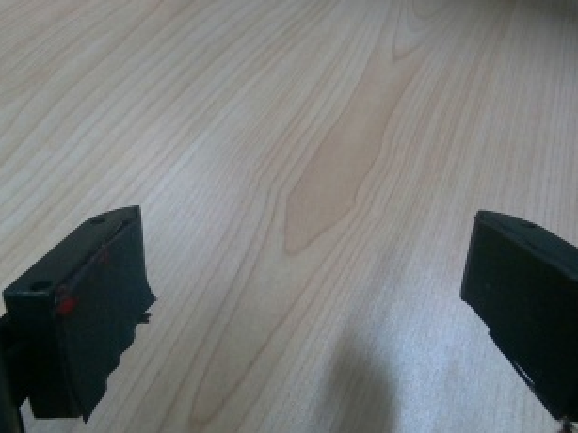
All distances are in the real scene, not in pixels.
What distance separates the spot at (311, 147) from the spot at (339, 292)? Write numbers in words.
Six centimetres
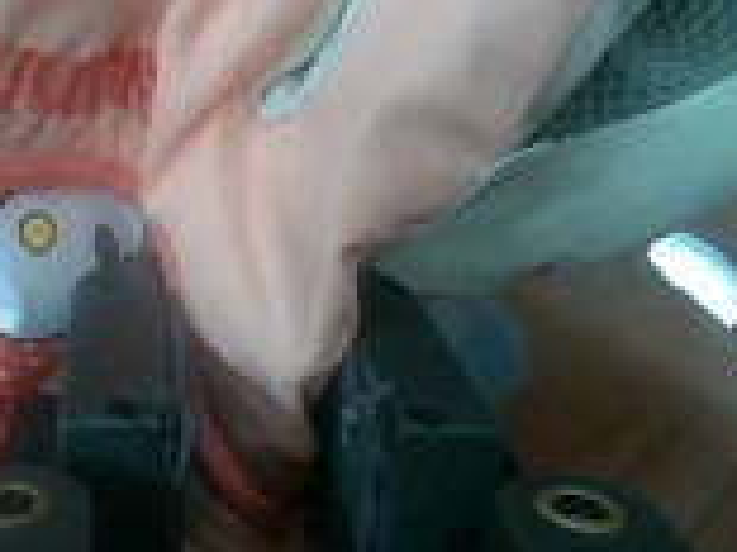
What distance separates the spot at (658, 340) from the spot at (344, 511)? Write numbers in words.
Ten centimetres
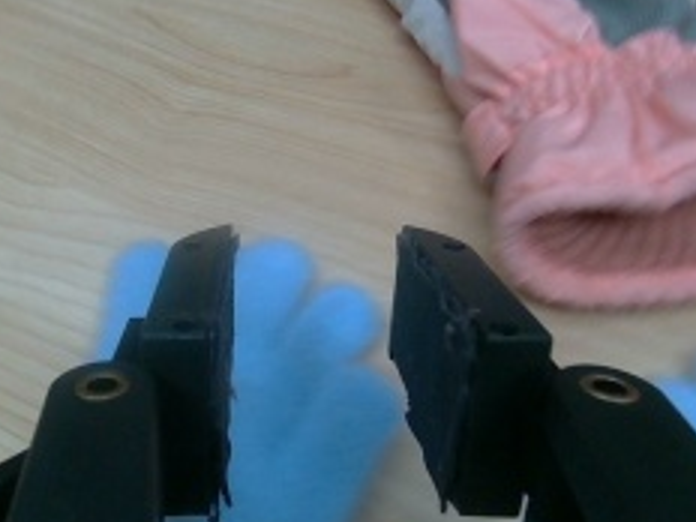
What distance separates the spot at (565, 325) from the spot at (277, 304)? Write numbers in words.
Eight centimetres
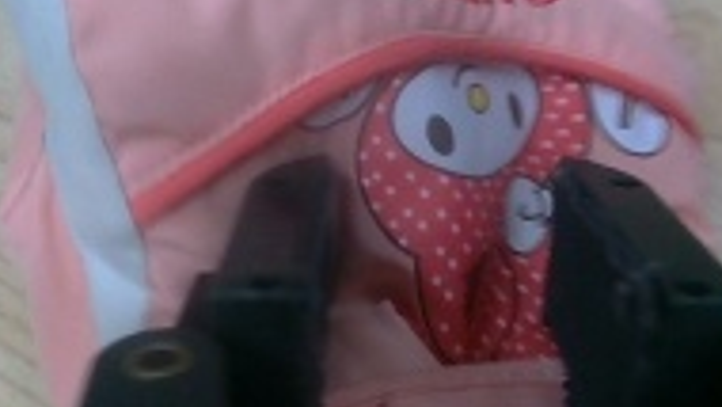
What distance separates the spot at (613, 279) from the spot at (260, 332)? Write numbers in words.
Three centimetres
